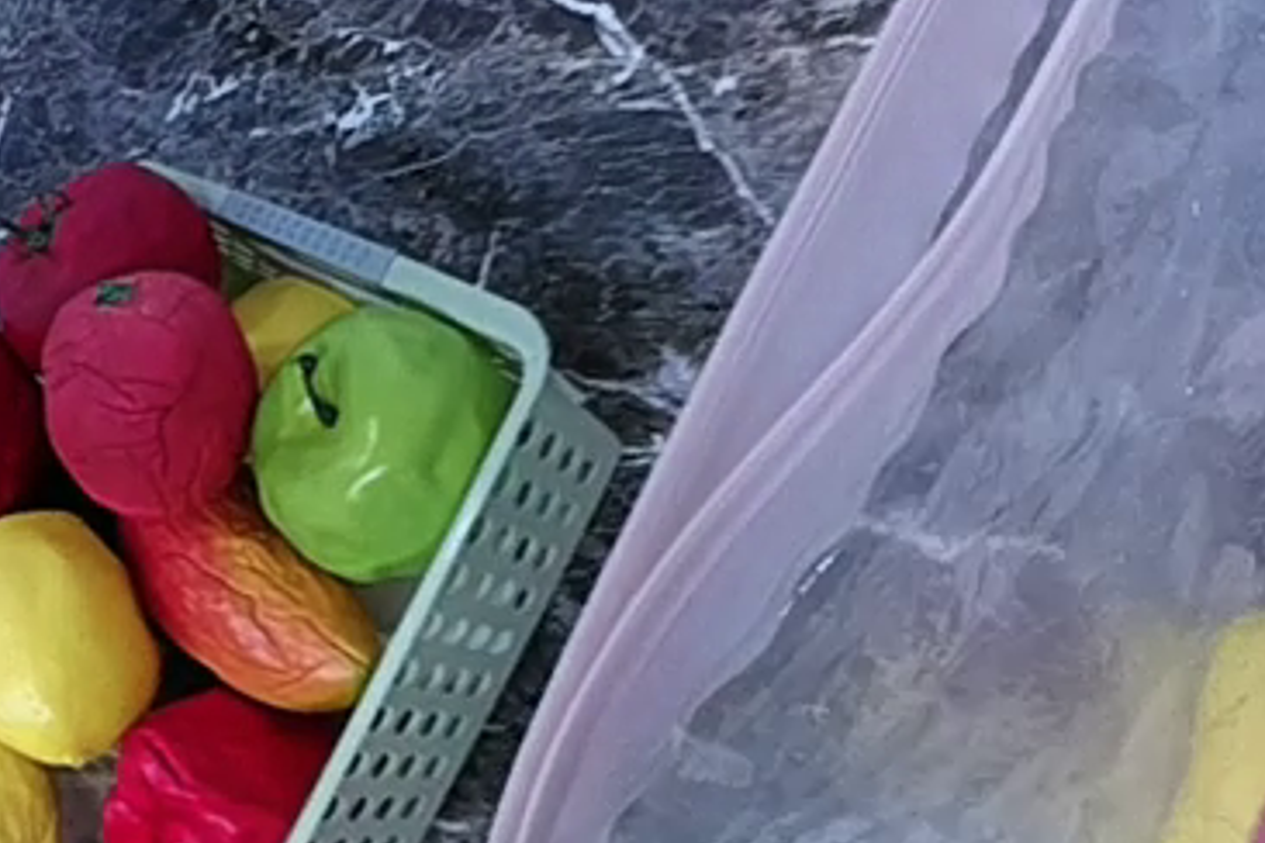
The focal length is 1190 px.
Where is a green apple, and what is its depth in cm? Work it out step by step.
Position in the image: (381, 412)
Opposite edges: (308, 556), (427, 319)
Span in the image = √((427 - 308)² + (556 - 319)²) = 265 px
Real span ≈ 7.3 cm
Depth = focal length × real span / span in the image = 1190 × 7.3 / 265 = 32.8 cm
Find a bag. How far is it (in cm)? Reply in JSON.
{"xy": [1211, 181], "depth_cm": 30.7}
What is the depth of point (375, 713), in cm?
29.8
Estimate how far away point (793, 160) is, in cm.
39.0
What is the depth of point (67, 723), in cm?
30.9
